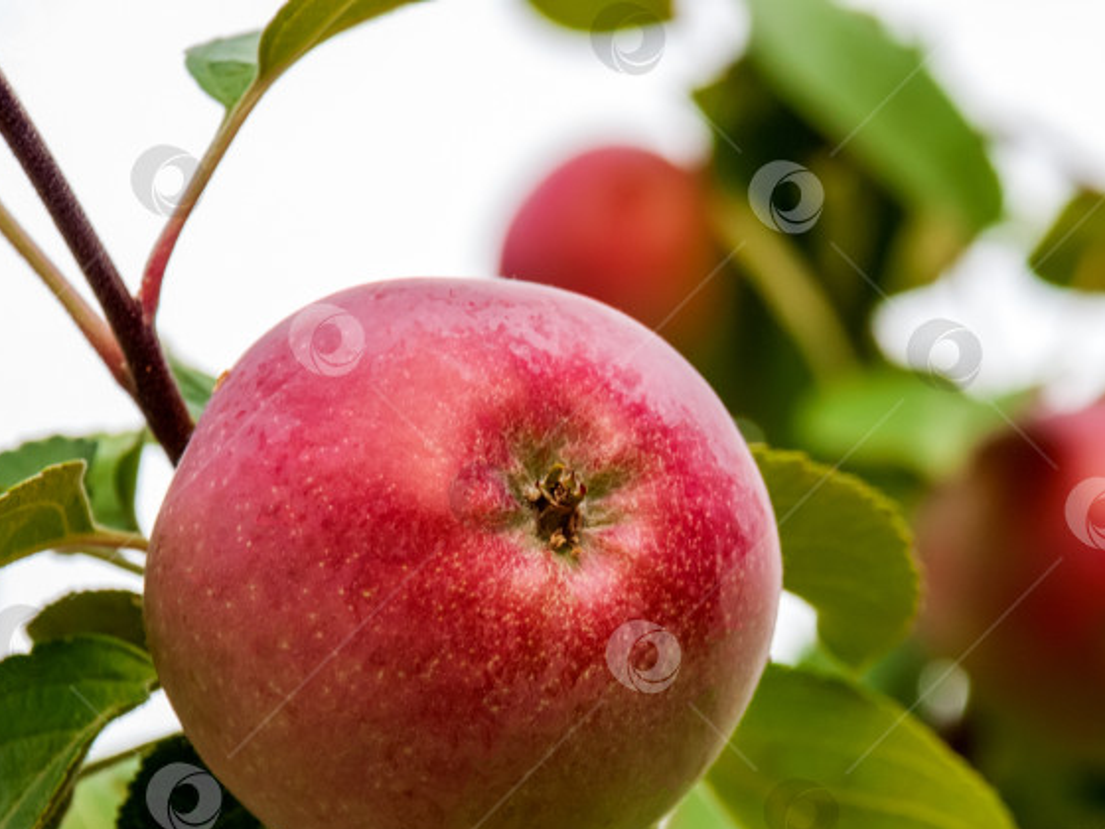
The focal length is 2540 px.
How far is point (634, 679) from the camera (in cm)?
25.4
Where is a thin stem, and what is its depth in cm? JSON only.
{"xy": [190, 202], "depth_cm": 28.1}
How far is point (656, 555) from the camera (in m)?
0.256
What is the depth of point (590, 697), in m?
0.251
